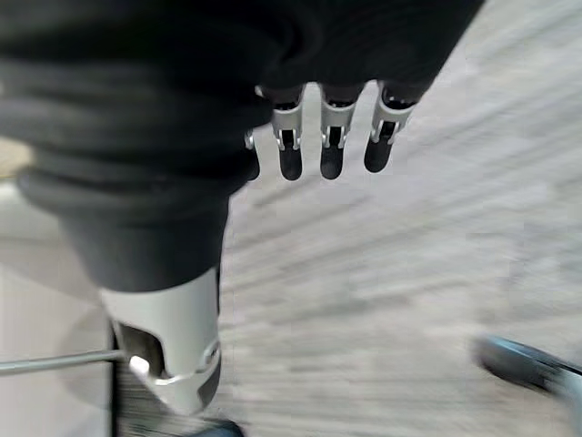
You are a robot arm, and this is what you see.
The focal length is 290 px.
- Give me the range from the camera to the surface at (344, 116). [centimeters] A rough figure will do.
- The surface at (344, 116) sits about 14 centimeters away.
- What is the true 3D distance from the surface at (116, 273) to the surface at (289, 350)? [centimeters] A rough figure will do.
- I get 70 centimeters.
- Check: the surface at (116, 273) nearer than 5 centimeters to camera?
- No
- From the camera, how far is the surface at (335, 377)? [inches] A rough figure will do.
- I'd say 24 inches.
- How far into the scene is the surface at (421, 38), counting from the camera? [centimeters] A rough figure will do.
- Maybe 6 centimeters.
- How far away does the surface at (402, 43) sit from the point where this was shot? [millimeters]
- Roughly 64 millimeters.
